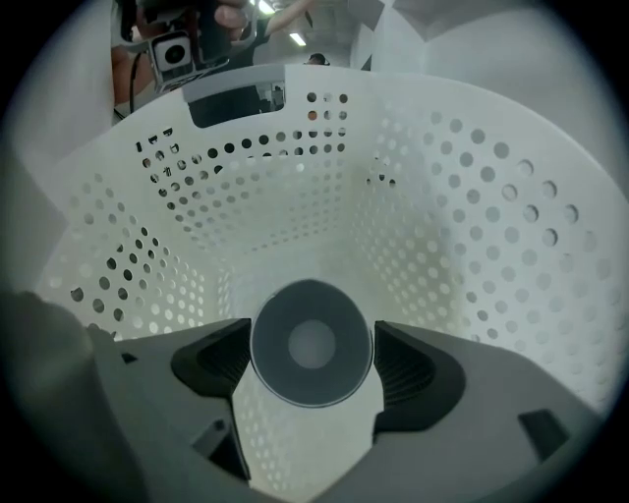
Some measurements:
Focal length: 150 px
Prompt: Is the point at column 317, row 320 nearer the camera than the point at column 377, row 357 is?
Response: no

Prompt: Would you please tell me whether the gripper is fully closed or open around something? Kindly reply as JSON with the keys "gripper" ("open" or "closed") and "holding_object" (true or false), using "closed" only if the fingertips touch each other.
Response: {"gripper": "open", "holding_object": true}

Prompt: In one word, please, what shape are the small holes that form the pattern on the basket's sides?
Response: Round

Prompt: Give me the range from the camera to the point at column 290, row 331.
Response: 9.5 cm

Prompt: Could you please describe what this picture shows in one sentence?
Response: A two-fingered gripper holds a round grey object over a white plastic basket full of small holes, with part of a person and some equipment visible in the background.

